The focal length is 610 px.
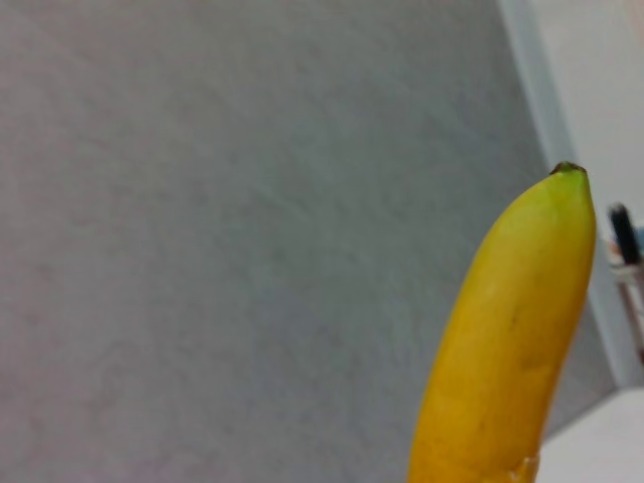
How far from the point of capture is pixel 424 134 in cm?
82.4

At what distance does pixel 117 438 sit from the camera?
527mm

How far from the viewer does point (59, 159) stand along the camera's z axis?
540 millimetres

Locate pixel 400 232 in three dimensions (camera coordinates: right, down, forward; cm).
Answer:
(10.7, -1.4, 76.5)

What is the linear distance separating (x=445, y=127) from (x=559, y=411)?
44.7 cm

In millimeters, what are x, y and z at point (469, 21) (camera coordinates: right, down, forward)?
(232, -336, 932)

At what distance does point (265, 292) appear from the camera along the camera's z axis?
63.9 cm

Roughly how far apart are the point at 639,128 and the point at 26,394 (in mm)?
1991

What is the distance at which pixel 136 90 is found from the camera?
59.2cm

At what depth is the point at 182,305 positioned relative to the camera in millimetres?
583

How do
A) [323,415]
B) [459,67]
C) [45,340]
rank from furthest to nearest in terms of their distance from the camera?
[459,67] → [323,415] → [45,340]

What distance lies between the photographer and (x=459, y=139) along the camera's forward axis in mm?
859

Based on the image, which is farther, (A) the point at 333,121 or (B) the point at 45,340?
(A) the point at 333,121

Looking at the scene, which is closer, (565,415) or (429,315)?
(429,315)

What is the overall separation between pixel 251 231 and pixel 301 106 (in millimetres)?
171

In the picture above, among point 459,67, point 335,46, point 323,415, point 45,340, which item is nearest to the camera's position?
point 45,340

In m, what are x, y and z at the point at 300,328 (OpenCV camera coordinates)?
(-0.016, 0.091, 0.659)

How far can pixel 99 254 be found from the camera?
1.790 feet

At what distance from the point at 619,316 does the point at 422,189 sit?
1.442ft

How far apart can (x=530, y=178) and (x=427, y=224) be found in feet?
0.801

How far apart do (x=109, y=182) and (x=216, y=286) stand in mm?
141

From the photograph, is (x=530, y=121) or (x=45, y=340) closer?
(x=45, y=340)

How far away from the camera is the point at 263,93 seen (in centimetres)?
68.2
